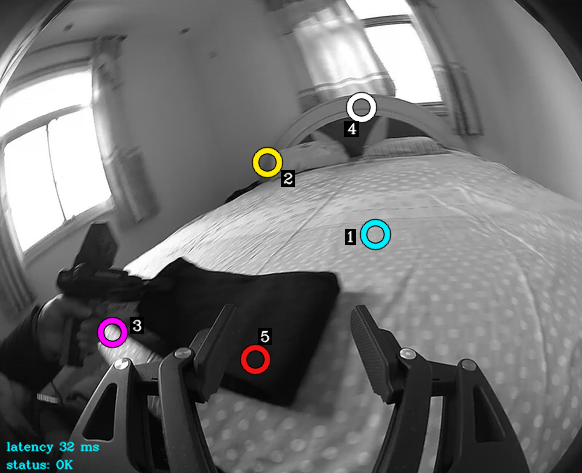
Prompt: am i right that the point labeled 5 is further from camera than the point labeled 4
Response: no

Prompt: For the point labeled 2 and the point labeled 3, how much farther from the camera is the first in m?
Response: Close to 1.729m.

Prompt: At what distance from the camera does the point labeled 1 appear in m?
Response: Depth: 0.374m.

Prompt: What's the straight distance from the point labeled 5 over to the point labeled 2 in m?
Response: 2.112m

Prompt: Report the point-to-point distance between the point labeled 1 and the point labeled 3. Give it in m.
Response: I'd say 0.540m.

